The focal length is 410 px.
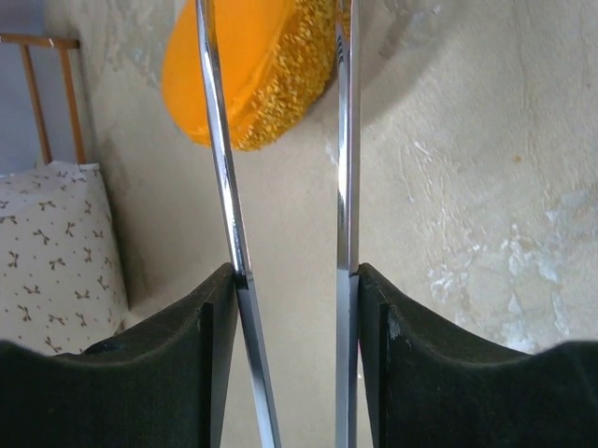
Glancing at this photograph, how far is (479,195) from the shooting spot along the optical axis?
19.7 cm

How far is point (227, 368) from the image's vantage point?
0.412 ft

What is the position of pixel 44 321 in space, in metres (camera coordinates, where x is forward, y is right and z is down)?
(0.374, -0.238, 0.091)

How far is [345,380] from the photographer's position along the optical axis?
0.458 feet

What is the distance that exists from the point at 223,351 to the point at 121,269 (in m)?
0.532

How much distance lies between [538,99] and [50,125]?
2.208 ft

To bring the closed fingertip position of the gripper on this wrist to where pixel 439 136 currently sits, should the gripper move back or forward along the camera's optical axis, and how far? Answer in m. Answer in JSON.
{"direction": "forward", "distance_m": 0.055}

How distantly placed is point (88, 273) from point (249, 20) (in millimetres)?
379

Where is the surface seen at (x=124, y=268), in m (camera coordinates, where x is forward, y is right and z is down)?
(0.599, -0.259, 0.066)

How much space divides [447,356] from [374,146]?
0.600 ft

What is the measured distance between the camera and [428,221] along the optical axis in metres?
0.222

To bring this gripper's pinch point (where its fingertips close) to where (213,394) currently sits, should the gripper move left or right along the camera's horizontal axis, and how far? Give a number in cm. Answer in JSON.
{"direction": "left", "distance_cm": 2.1}

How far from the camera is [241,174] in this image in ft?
1.094

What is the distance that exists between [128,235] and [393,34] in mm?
464

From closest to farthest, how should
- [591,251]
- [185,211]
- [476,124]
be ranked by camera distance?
[591,251], [476,124], [185,211]

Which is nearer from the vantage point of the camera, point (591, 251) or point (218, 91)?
point (218, 91)

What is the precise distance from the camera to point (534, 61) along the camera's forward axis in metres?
0.166

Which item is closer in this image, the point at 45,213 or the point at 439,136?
the point at 439,136

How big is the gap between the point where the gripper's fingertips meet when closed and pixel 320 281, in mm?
151

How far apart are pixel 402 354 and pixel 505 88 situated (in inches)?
5.80

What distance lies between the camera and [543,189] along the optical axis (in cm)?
17.7

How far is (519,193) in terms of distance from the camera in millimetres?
184

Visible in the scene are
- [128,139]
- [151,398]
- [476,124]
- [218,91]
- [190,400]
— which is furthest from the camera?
[128,139]

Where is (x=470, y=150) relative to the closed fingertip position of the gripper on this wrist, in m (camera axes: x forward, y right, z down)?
(0.046, 0.084, -0.053)

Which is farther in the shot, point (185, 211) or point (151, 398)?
point (185, 211)

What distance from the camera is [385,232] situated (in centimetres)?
24.4

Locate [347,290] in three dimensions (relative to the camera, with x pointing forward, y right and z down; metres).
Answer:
(0.135, 0.016, 0.022)
